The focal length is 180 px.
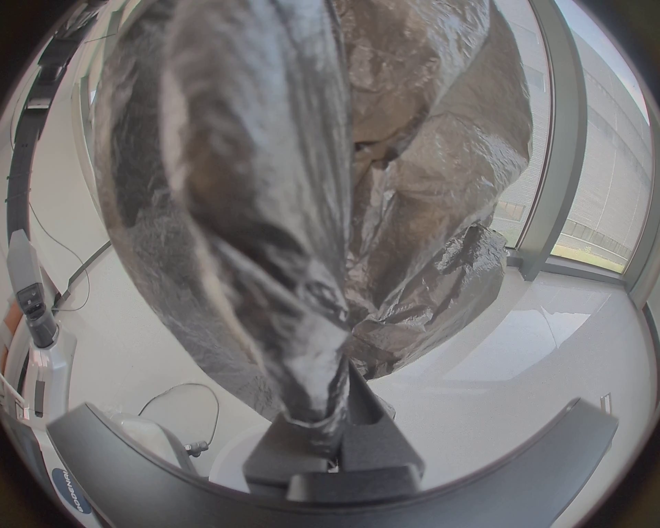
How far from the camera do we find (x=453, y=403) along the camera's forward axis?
31.5cm
